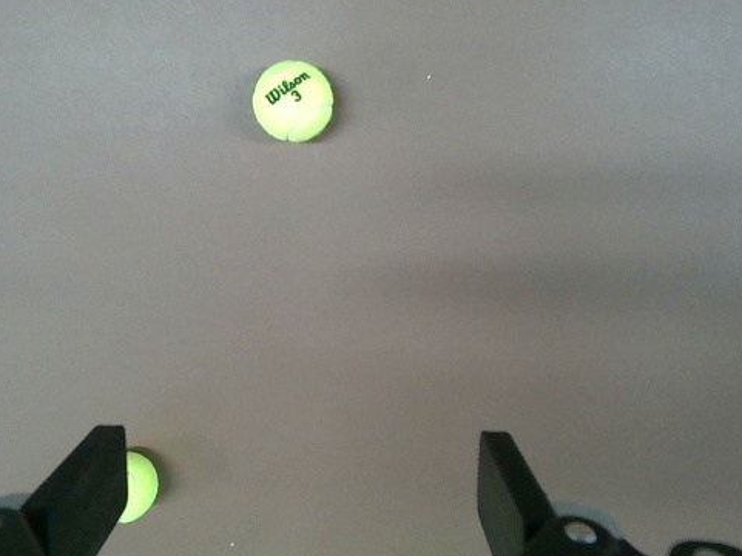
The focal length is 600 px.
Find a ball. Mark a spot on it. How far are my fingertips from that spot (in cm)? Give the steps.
Where the fingertips would meet: pixel (303, 464), depth ≈ 16.4 cm
Ball: pixel (293, 93), depth ≈ 48.9 cm
Forward = object depth - fingertip depth = 48.9 - 16.4 = 32.5 cm
Right of the fingertips ≈ -2.8 cm
Down from the fingertips ≈ -18.1 cm
Straight-line distance = √(forward² + right² + down²) = √(32.5² + (-2.8)² + (-18.1)²) = 37.3 cm
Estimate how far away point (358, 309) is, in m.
0.590
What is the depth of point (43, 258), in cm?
59.0
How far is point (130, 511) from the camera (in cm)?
58.6
